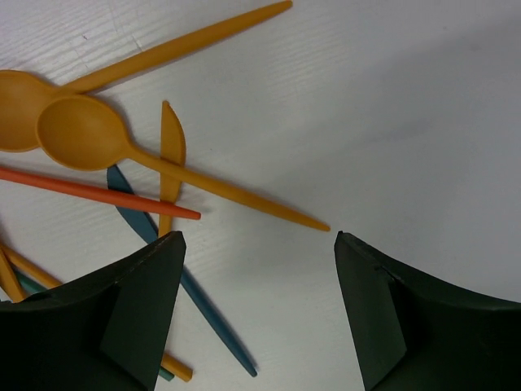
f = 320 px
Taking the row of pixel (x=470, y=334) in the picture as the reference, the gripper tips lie above it.
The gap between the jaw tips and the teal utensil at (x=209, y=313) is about 10.1 centimeters.
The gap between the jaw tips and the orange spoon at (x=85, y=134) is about 11.0 centimeters.
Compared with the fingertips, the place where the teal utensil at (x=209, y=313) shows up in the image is lower.
